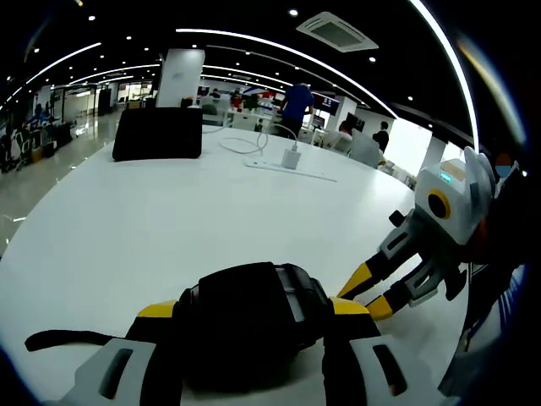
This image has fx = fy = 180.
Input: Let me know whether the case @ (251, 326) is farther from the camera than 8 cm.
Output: no
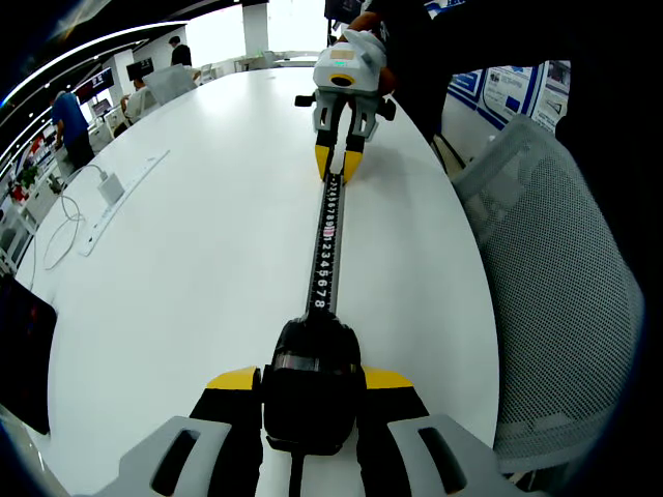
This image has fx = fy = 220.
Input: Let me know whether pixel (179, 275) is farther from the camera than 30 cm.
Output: no
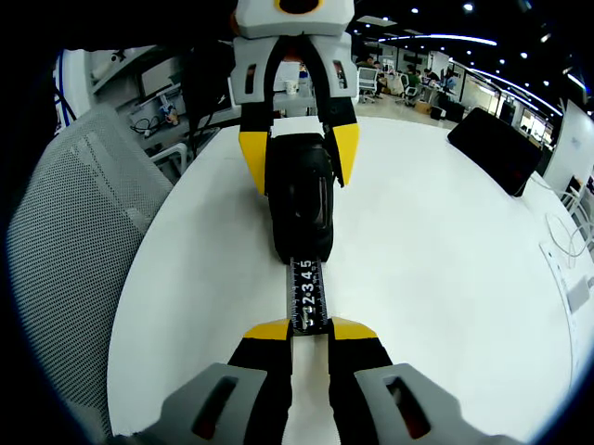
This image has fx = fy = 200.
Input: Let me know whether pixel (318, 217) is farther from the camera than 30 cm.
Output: no
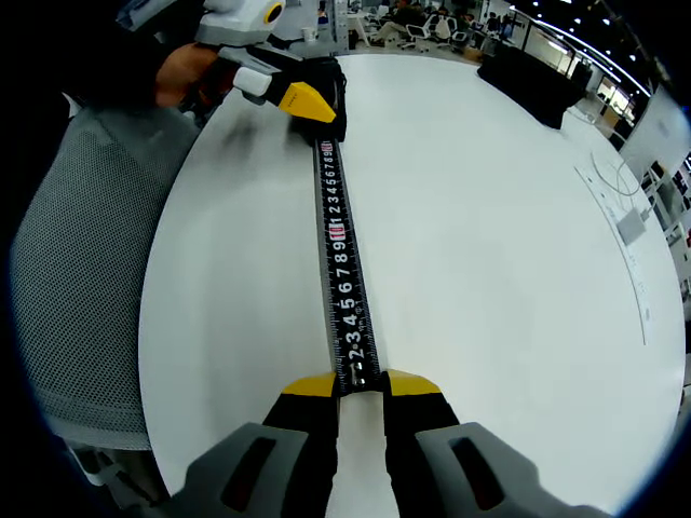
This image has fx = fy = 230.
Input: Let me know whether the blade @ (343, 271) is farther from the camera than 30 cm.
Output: no
